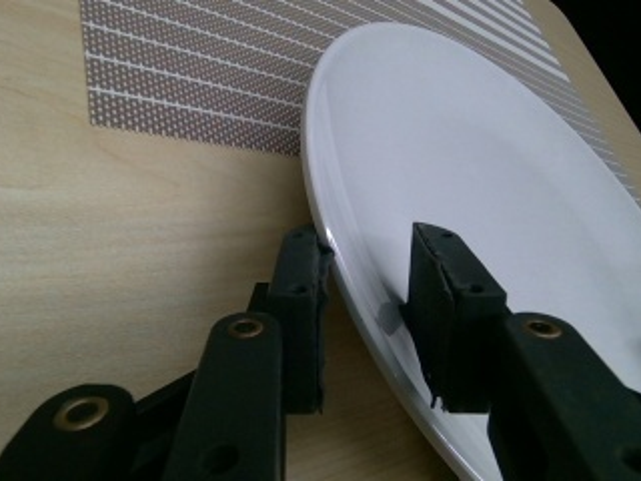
Question: Please determine whether pixel <185, 229> is closer to the camera than pixel <629, 319>. True or false?
Answer: True.

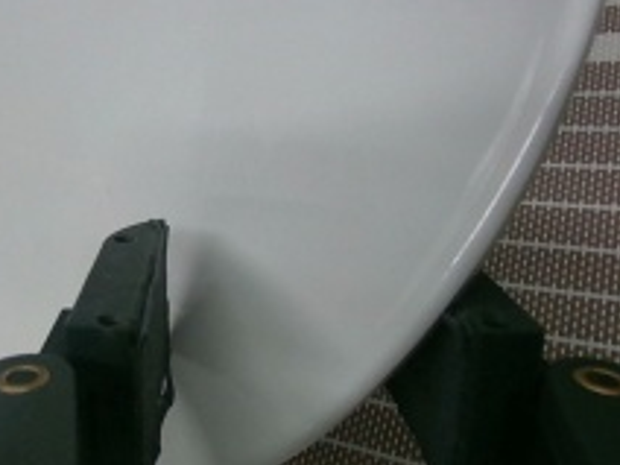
Question: Please determine whether pixel <557, 65> is closer to the camera than pixel <159, 212>. True or false?
Answer: True.

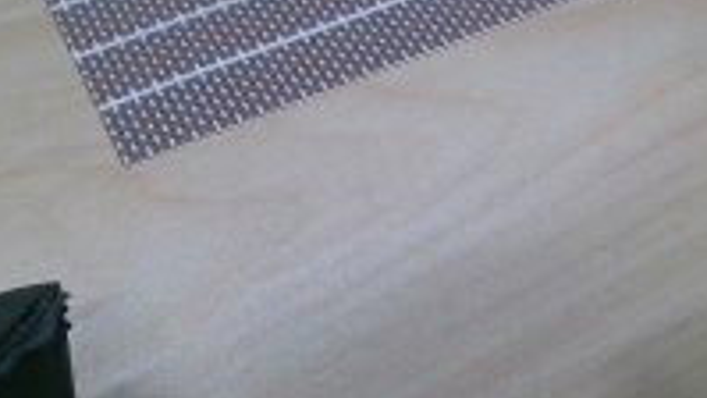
Question: Please determine whether pixel <367, 1> is closer to the camera than pixel <23, 175>. True or false?
Answer: False.

